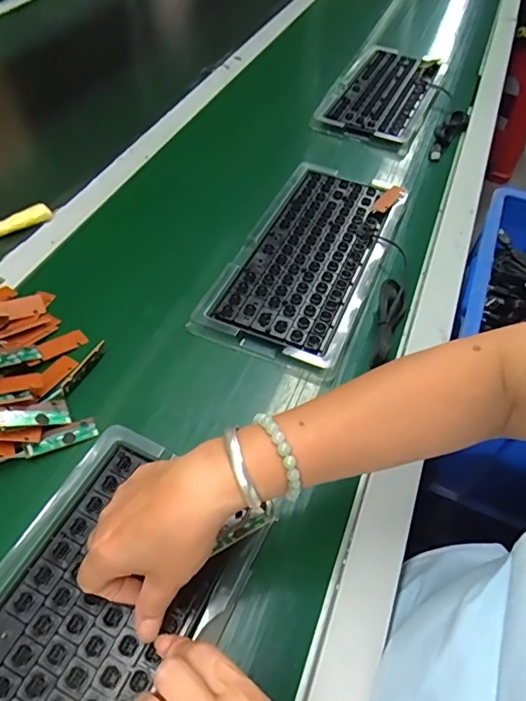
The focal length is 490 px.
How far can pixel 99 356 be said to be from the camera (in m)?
0.47

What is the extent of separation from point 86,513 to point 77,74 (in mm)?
1709

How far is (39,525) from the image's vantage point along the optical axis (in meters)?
0.36

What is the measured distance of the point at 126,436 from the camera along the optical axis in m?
0.41

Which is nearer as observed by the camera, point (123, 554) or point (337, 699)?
point (123, 554)

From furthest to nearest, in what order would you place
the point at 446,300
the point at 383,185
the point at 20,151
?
the point at 20,151 > the point at 383,185 > the point at 446,300

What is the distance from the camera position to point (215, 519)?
27.8cm

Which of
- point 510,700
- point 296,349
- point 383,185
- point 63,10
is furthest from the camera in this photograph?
point 63,10

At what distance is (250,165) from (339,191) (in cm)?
62.7

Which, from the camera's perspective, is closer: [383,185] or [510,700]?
[510,700]

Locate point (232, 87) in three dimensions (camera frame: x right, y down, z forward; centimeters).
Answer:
(-7.0, -61.4, 114.1)

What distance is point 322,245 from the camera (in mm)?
583

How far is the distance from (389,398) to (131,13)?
166.7 centimetres

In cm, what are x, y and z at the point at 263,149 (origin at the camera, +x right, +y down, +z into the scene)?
(0.1, -47.5, 115.8)

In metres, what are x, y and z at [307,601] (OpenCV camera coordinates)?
(0.043, 0.243, 0.474)

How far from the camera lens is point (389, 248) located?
0.58m

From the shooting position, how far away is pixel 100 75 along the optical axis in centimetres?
165.3

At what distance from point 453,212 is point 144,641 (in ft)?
1.84

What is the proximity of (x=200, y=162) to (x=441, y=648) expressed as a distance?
122.4cm

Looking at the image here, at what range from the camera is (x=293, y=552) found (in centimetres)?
48.3

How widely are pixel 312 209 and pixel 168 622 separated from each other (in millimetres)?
483

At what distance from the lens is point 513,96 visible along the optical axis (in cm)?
238.5

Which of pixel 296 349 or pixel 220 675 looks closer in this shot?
pixel 220 675
